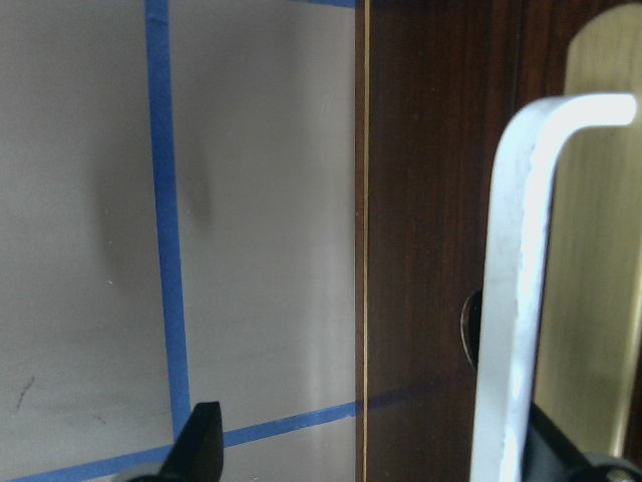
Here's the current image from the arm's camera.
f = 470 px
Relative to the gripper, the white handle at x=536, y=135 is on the right.
